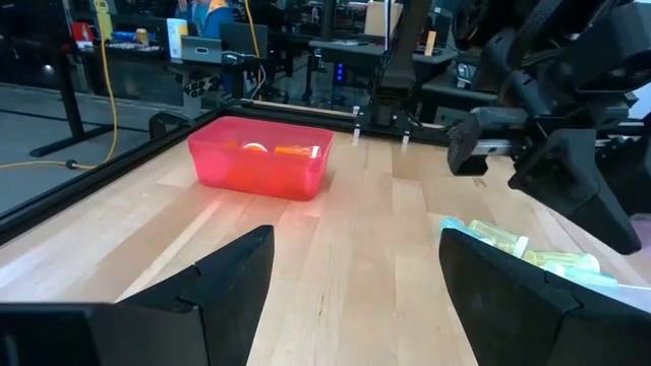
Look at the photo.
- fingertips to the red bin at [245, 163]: 33.8 centimetres
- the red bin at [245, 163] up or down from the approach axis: down
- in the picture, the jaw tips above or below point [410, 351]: above
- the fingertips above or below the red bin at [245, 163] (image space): below
